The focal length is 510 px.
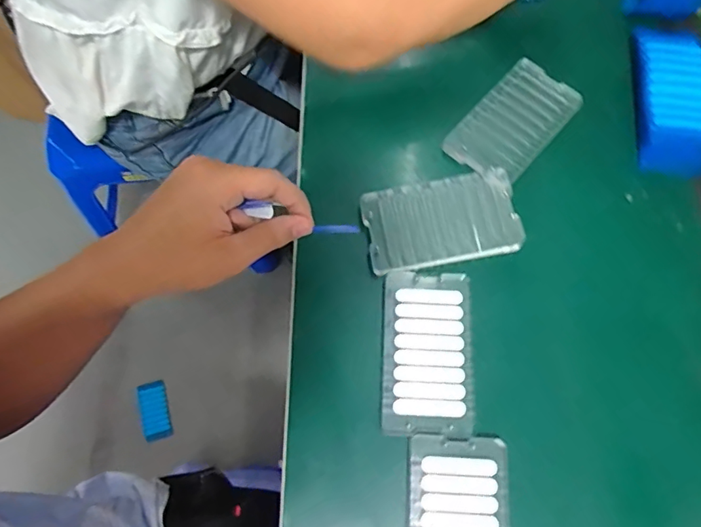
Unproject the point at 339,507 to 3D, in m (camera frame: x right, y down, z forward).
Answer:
(-0.008, 0.172, 0.358)

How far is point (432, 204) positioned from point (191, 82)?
1.027ft

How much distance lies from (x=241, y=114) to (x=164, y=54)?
176 millimetres

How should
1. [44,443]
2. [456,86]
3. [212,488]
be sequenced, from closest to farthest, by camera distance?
[212,488], [456,86], [44,443]

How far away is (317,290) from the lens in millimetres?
407

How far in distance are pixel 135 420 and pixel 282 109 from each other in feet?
2.435

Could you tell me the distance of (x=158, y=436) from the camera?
107.7 centimetres

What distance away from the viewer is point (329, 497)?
35.9cm

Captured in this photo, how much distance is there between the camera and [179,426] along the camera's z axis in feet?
3.567

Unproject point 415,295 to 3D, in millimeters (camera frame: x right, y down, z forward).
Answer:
(51, 25, 394)

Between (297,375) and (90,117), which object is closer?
(297,375)

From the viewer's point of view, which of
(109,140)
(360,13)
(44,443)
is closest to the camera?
(360,13)

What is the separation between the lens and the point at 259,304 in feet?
3.706

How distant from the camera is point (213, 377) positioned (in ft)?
3.658

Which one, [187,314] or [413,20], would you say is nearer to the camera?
[413,20]

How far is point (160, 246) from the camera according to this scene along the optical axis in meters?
0.316

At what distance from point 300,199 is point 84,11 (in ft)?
1.048

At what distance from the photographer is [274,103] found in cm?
72.2

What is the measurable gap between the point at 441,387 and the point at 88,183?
2.272 feet

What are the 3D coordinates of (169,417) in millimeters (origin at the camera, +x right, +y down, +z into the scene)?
(-387, 328, 1091)

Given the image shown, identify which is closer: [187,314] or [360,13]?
[360,13]

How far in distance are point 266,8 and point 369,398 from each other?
1.012m

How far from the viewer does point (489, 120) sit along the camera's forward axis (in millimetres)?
447
